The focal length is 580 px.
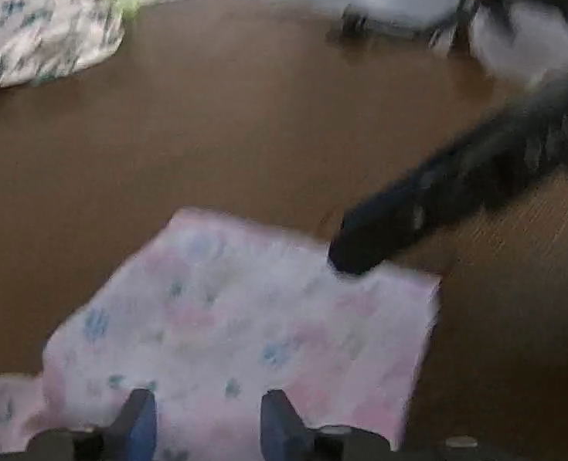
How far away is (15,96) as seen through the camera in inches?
18.08

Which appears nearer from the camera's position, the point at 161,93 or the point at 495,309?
the point at 495,309

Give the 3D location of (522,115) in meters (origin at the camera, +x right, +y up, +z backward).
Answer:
(0.083, 0.040, -0.183)

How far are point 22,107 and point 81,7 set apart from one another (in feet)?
0.46

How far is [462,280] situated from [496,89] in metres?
0.31

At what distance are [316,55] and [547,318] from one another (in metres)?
0.37

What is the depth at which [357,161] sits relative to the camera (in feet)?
1.29

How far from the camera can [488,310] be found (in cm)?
28.1

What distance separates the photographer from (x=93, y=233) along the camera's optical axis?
0.31 m

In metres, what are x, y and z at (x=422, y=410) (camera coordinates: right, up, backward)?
(0.060, -0.075, -0.230)

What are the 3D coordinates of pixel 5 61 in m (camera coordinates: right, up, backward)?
(-0.245, 0.157, -0.457)

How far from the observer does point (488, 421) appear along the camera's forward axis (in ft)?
0.74

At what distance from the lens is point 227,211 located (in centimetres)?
33.4

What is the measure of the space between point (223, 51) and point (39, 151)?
241 millimetres

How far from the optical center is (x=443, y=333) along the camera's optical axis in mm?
267

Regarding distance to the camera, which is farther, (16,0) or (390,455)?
(16,0)

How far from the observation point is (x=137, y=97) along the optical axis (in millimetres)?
455

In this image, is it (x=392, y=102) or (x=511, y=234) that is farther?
(x=392, y=102)

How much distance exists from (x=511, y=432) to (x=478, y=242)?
133 millimetres

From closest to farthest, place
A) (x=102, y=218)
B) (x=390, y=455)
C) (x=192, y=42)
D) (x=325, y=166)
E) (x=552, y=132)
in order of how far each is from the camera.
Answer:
(x=390, y=455) < (x=552, y=132) < (x=102, y=218) < (x=325, y=166) < (x=192, y=42)

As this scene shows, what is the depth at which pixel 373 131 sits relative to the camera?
1.411 ft

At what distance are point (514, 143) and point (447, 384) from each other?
11.3 cm

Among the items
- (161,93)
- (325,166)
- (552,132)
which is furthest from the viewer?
(161,93)
